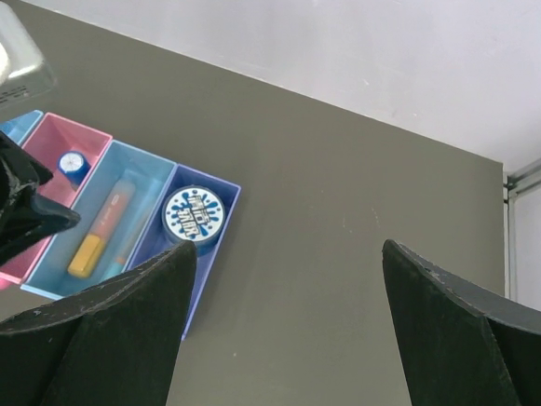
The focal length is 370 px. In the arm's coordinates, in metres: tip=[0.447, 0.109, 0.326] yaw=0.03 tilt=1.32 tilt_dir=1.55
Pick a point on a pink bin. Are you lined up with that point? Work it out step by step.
Pink bin: at (59, 135)
Going straight down, the gripper lands at: (232, 326)
Error right in the picture ≈ -0.215 m
Error up in the picture ≈ 0.194 m
Picture right, in the arm's axes = (cos(yaw), sin(yaw)) = (cos(0.03), sin(0.03)) = (1.000, 0.030)
Picture up, in the arm's axes = (-sin(yaw), cos(yaw)) = (-0.030, 1.000)
Move = error right × picture right + error up × picture up = -0.215 × (1.000, 0.030) + 0.194 × (-0.030, 1.000) = (-0.221, 0.188) m
Target = tip + move = (0.447, 0.109) + (-0.221, 0.188) = (0.226, 0.297) m
Length of the move = √((-0.221)² + 0.188²) = 0.290 m
Lined up (within 0.02 m)? 0.290 ≥ 0.02, so no
